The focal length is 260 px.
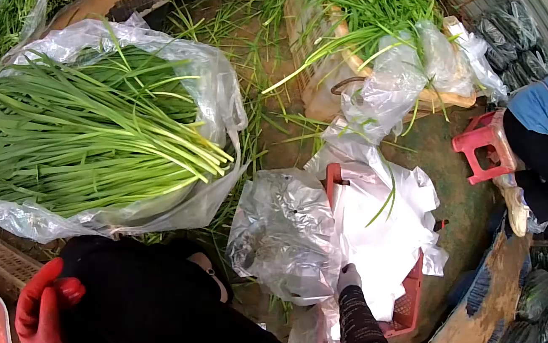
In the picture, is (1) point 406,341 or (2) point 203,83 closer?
(2) point 203,83

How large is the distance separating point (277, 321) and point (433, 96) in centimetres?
70.8

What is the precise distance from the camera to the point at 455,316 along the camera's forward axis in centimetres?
64.2

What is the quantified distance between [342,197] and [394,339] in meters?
0.561

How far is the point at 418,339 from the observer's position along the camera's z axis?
717 mm

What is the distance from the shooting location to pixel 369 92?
42.7 centimetres

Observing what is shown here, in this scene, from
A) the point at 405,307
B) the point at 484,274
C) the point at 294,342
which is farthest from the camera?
the point at 484,274

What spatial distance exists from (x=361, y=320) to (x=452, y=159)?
88.3 cm

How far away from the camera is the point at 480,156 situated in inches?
39.03

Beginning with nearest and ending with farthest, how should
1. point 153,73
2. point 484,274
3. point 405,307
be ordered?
point 153,73, point 405,307, point 484,274

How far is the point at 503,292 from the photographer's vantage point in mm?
734

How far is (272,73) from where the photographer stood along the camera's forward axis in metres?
0.799

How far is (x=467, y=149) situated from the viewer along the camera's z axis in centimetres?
87.1

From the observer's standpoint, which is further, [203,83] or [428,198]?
[428,198]

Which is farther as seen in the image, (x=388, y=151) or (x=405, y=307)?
(x=388, y=151)

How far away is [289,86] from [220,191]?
51.0cm

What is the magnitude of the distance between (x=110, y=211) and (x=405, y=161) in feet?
2.944

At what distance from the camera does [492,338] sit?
67.3 cm

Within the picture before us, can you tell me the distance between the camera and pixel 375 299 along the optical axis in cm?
64.4

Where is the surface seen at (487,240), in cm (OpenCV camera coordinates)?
(105.2, 29.7, 91.9)

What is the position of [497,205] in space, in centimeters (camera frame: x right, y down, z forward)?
(118.4, 12.9, 98.1)

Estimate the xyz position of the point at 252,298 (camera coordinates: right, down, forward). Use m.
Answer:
(-0.061, 0.338, 0.632)

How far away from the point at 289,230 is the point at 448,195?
73.4 centimetres
